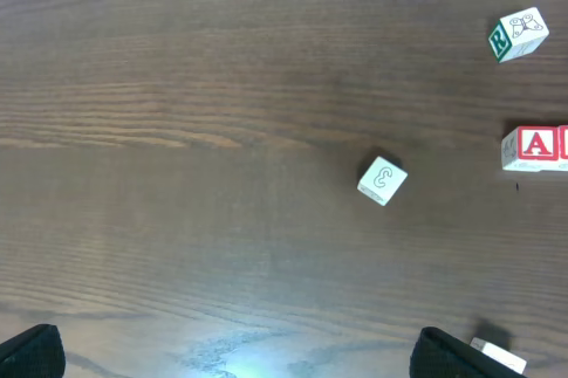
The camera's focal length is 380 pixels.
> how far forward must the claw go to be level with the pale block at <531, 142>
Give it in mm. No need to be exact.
~237 millimeters
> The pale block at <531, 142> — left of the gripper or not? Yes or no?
No
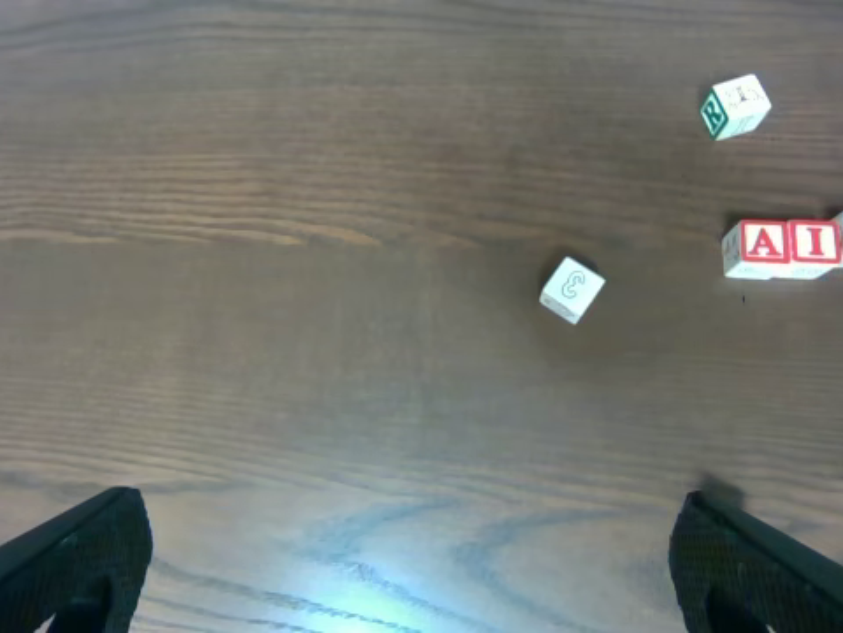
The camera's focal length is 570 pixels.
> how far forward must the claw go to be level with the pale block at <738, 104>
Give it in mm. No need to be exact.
~349 millimeters
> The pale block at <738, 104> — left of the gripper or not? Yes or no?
No
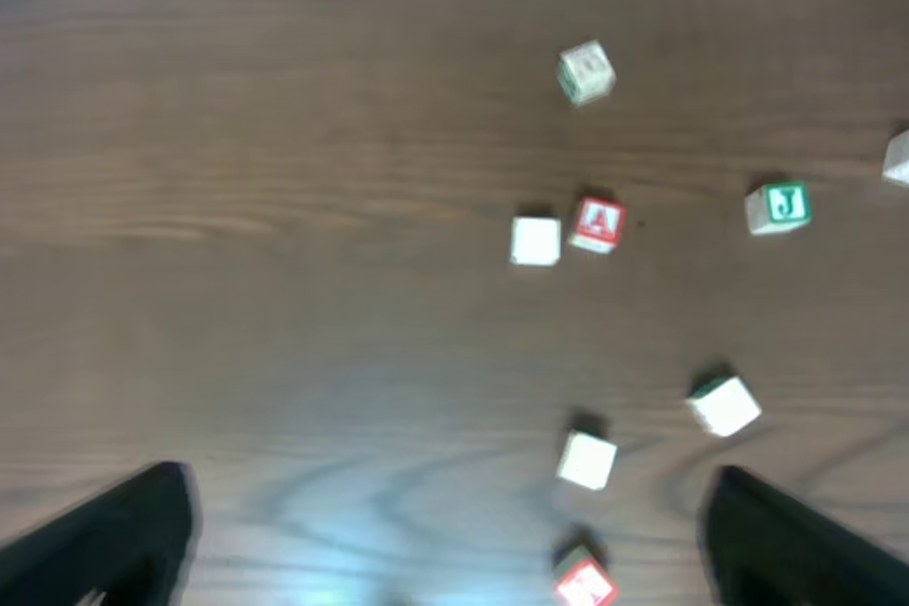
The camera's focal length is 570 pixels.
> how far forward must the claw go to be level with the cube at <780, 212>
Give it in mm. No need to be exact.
~324 millimeters
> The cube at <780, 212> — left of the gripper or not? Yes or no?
No
